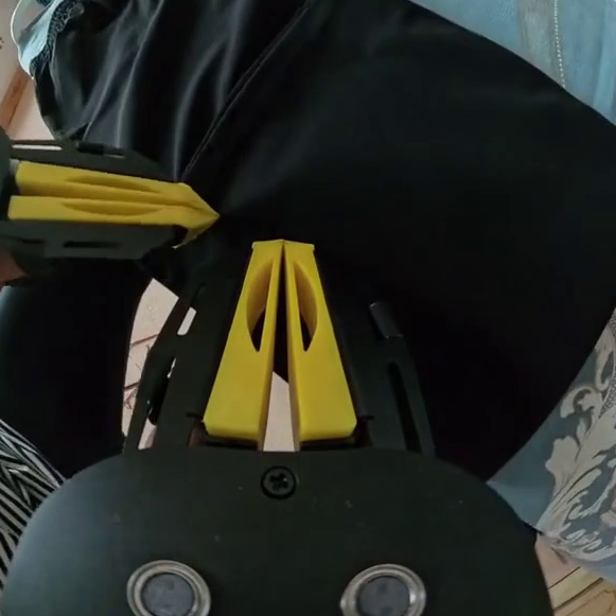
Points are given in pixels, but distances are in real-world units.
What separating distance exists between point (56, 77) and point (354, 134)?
1.707 ft

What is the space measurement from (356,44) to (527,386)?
299mm

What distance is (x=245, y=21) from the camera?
0.196 meters

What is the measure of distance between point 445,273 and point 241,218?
16.3 centimetres

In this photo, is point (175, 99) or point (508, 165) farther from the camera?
point (175, 99)

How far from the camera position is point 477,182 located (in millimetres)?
179

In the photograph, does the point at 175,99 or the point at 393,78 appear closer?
the point at 393,78

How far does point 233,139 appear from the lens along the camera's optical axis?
224 mm

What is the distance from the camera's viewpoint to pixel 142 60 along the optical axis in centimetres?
23.8

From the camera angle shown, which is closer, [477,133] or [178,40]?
[477,133]

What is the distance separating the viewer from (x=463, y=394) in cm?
20.1

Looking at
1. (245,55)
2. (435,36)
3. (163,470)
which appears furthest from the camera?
(245,55)

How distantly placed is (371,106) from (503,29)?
0.159m

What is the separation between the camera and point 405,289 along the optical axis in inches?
8.09

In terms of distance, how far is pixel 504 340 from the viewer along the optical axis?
0.188 metres

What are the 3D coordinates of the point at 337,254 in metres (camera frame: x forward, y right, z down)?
(0.214, 0.022, -0.038)

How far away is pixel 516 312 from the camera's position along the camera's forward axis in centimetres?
18.2

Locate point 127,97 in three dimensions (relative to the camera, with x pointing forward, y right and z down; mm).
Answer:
(250, -212, -240)

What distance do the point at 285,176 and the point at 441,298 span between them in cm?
14.9

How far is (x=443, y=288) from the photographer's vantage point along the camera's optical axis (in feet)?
0.645

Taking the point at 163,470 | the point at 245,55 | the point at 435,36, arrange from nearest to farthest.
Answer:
the point at 163,470, the point at 435,36, the point at 245,55

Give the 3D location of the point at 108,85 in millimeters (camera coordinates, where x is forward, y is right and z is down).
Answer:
(270, -270, -291)

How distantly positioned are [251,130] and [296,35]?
0.103 m
